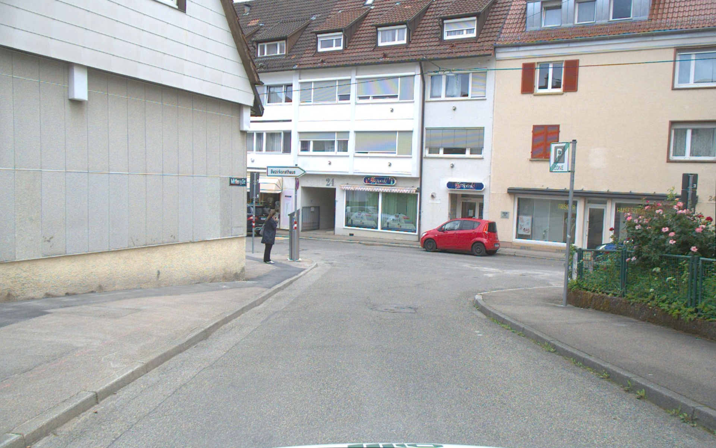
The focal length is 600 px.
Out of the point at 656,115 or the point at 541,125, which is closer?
the point at 656,115

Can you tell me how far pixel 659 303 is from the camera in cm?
928

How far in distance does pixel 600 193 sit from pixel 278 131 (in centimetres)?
1890

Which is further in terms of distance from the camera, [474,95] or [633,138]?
[474,95]

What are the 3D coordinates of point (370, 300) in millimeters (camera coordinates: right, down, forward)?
(138, 1577, 12413)

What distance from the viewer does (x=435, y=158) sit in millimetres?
31428

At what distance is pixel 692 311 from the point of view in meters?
8.35

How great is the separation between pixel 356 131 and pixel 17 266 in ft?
84.2

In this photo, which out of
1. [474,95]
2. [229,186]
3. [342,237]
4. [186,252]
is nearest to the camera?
[186,252]

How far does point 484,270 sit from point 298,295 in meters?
10.1

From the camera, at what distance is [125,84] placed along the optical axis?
10379 millimetres

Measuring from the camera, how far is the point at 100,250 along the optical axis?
9989mm

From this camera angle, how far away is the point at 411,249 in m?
29.5

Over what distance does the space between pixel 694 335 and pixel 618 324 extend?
1149mm

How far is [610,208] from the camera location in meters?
27.0

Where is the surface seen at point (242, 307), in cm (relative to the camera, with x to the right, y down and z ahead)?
(-202, 138, 1008)

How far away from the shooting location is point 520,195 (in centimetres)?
2925

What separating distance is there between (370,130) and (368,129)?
0.22 m

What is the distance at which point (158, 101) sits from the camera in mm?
11106

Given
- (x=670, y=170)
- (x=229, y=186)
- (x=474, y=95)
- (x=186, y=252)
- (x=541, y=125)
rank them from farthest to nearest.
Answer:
(x=474, y=95) → (x=541, y=125) → (x=670, y=170) → (x=229, y=186) → (x=186, y=252)

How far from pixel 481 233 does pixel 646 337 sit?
728 inches

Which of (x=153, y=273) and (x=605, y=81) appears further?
(x=605, y=81)

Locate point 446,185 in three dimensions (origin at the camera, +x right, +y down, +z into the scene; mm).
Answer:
(4303, -1730, 31196)
